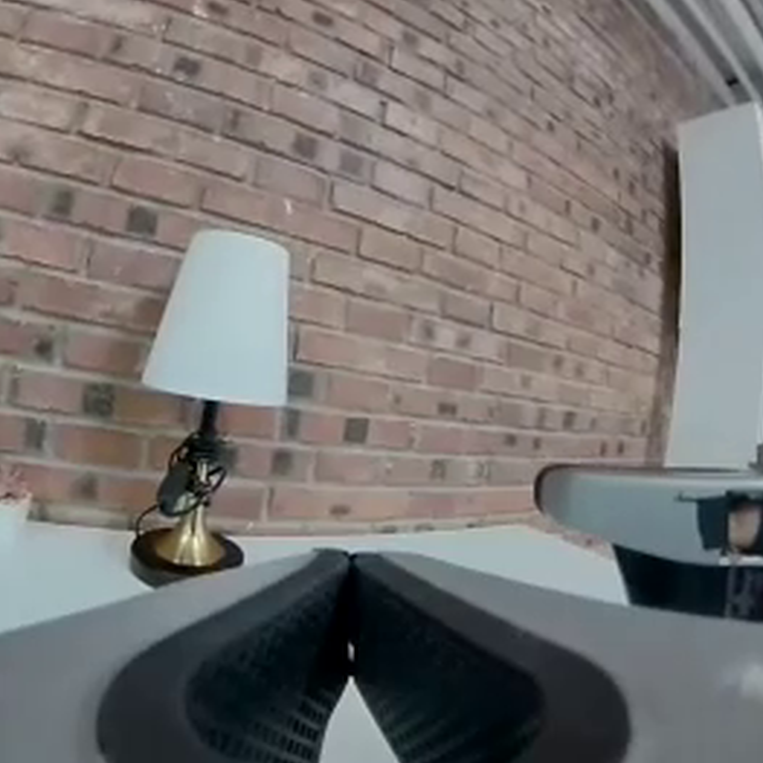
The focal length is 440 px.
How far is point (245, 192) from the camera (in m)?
0.59
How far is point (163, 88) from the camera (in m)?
0.53
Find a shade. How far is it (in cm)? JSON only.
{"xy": [221, 340], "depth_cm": 41.9}
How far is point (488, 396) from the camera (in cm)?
80.5
